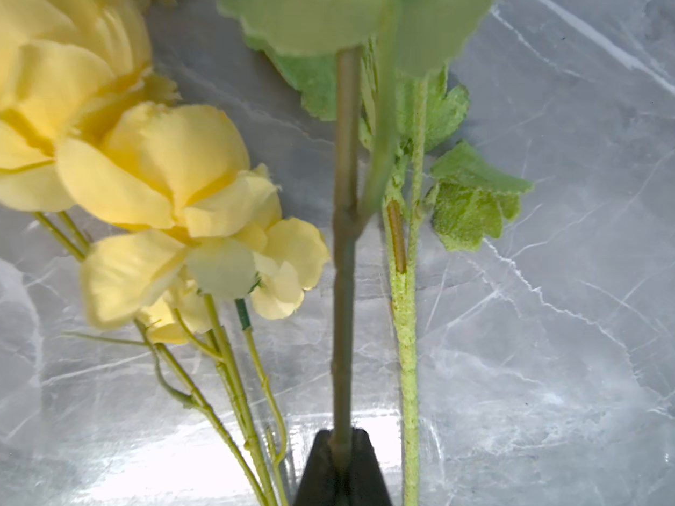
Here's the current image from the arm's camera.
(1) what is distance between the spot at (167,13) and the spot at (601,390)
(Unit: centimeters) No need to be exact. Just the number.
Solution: 26
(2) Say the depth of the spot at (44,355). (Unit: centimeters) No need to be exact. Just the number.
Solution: 16
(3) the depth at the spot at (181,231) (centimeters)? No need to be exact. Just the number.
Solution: 9
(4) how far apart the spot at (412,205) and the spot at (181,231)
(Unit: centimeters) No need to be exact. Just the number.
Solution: 10
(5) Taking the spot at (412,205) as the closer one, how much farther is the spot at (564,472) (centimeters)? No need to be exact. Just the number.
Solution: 3
